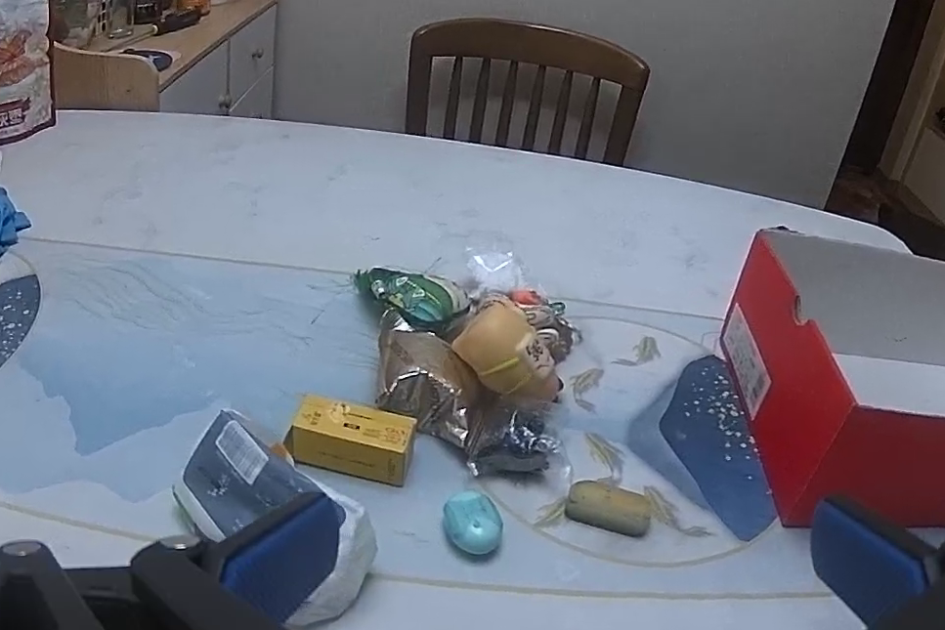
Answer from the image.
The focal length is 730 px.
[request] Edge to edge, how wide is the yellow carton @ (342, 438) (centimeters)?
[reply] Roughly 4.2 cm
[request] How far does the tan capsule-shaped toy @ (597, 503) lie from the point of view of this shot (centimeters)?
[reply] Roughly 42.4 cm
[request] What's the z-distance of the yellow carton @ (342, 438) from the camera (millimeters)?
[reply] Roughly 401 mm
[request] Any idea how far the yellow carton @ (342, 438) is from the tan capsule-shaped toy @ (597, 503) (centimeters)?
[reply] Roughly 15.4 cm
